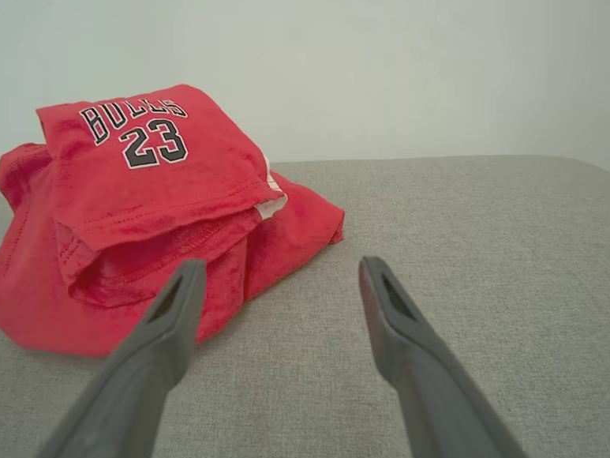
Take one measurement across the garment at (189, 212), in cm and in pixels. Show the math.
Actual span ≈ 22.3 cm
Edge pixels: (3, 240), (316, 194)
Span in pixels = √((316 - 3)² + (240 - 194)²) = 316 px
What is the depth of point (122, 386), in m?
0.069
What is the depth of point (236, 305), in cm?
24.9
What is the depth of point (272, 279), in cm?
27.1
